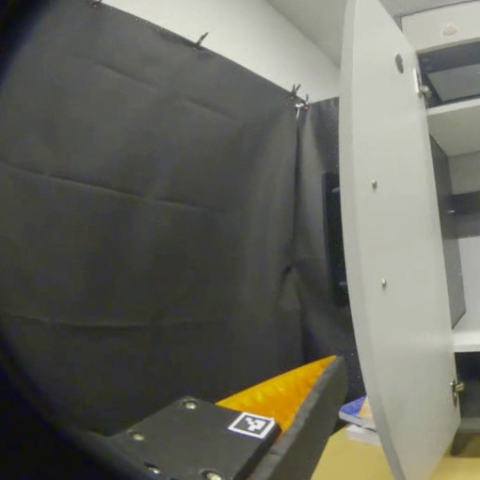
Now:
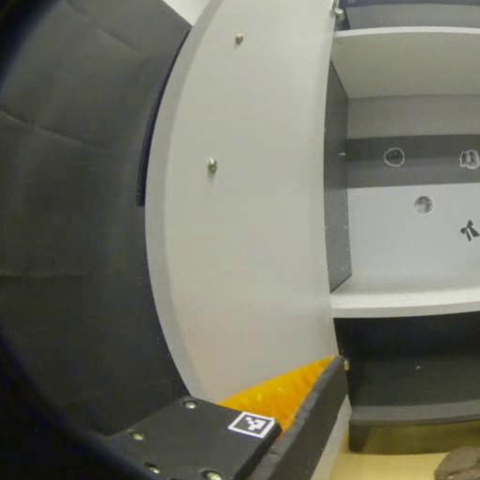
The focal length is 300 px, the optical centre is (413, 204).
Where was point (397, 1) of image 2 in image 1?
[471, 61]
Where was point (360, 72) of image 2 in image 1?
[454, 136]
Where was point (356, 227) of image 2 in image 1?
[468, 272]
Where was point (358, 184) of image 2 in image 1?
[467, 235]
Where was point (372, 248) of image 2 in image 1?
out of view
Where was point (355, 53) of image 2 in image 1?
[447, 122]
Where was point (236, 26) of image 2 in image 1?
[363, 168]
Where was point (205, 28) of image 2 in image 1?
[346, 187]
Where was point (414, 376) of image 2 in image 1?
out of view
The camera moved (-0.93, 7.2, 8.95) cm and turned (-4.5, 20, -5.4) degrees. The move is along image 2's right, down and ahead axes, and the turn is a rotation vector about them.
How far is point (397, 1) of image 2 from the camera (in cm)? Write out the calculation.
Match in image 1: (471, 61)
Lens distortion: too large to triangulate
Depth by eye: about 48.6 cm
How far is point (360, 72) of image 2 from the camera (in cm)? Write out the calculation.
Match in image 1: (454, 136)
Lens distortion: too large to triangulate
Depth by eye: about 52.3 cm
